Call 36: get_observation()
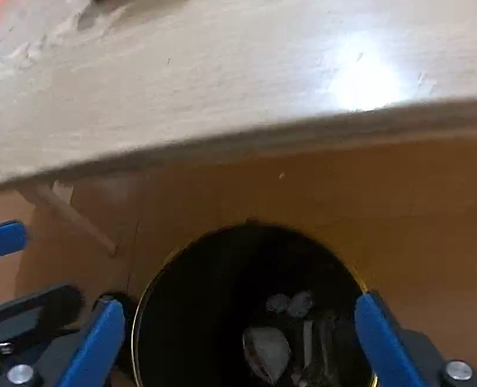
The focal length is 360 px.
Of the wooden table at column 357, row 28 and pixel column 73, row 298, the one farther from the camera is the wooden table at column 357, row 28.
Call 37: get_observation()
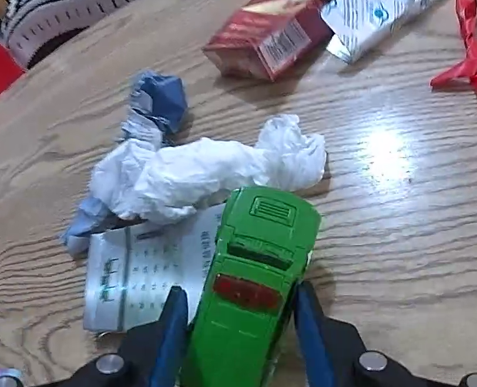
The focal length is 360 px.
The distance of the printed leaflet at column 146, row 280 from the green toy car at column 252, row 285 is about 0.075 m.
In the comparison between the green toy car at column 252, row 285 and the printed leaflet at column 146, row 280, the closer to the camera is the green toy car.
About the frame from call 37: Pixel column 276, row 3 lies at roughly 0.209 m from the camera.
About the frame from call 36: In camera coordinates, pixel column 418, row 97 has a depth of 0.133 m.
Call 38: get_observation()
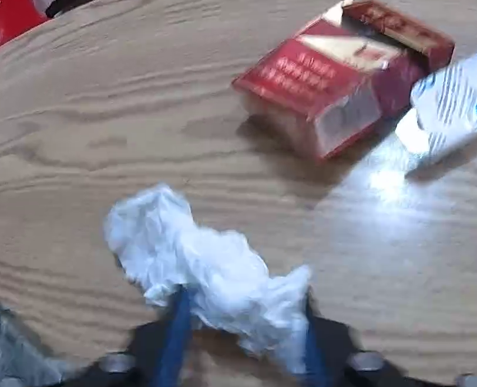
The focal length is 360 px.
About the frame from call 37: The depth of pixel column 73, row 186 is 0.254 m.
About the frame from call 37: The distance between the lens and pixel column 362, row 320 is 0.131 m.
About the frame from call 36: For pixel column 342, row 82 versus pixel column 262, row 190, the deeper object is pixel column 262, row 190.
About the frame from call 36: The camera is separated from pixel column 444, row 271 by 0.475 m.
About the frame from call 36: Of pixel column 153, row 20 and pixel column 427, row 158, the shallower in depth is pixel column 153, row 20.
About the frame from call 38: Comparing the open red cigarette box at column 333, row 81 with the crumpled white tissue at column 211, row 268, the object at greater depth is the open red cigarette box.
